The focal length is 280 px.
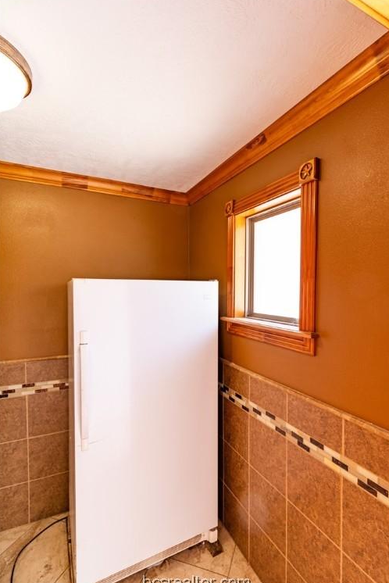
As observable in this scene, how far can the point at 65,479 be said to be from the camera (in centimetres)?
192

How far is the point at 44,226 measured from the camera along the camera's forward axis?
73.9 inches

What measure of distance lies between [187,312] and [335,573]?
4.01ft

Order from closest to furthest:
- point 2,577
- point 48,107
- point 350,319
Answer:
point 350,319 → point 48,107 → point 2,577

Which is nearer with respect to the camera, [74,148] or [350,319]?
[350,319]

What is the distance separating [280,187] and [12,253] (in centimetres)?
165

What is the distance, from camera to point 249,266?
5.79ft

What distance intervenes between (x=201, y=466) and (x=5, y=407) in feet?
4.19

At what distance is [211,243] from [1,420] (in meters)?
1.77

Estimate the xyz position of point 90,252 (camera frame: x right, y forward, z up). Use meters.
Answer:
(-0.74, 2.00, 0.28)

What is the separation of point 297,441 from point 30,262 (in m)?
1.85

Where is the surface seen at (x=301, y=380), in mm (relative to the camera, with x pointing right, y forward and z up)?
(465, 1213, -390)

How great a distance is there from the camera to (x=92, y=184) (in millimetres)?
1974

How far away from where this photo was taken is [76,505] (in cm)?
132

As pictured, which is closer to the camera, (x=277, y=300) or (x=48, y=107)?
(x=48, y=107)

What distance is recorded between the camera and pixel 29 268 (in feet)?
6.03

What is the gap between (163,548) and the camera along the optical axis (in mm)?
1487

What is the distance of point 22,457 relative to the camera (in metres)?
1.81

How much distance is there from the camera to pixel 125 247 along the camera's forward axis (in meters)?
2.10

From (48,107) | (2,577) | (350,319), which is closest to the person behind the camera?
(350,319)

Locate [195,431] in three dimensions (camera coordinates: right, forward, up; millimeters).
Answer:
(7, 1586, -798)

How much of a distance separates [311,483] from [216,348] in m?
0.77
